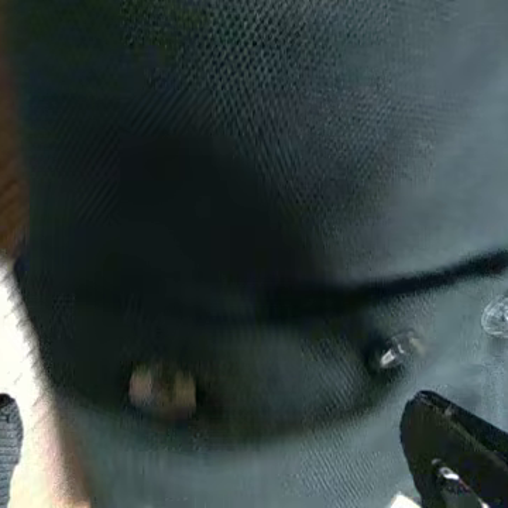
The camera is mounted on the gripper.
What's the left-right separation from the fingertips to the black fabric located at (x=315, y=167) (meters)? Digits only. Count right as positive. 0.018
